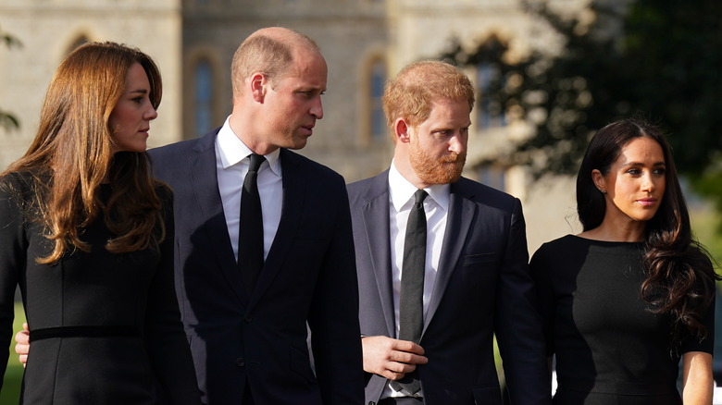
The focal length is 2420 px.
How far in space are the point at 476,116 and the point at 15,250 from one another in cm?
6513

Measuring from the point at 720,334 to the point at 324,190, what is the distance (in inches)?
333

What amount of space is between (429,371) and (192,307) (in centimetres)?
127

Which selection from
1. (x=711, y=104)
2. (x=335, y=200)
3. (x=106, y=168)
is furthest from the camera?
(x=711, y=104)

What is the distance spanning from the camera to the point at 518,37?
72.0 m

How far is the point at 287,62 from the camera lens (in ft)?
27.9

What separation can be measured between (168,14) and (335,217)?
64.3 meters

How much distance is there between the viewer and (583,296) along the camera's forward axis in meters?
9.30

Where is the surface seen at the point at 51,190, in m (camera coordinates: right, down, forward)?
(-0.93, -0.03, 7.24)

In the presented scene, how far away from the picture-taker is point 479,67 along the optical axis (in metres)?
38.6

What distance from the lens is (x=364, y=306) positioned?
373 inches

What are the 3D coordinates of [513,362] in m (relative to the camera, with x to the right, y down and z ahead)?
(0.58, 0.61, 9.24)

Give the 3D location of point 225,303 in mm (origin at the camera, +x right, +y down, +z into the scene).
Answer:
(-464, 347, 8258)

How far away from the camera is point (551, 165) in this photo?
37.0m

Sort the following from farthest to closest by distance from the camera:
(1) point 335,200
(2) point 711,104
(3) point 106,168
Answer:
1. (2) point 711,104
2. (1) point 335,200
3. (3) point 106,168

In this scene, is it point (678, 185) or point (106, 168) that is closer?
point (106, 168)

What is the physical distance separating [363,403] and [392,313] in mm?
817

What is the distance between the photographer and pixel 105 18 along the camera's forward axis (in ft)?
238

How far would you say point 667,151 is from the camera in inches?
373

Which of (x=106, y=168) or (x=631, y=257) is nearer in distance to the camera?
(x=106, y=168)

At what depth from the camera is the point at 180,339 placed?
25.3 ft

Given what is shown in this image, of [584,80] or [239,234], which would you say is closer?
[239,234]

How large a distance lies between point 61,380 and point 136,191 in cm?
76
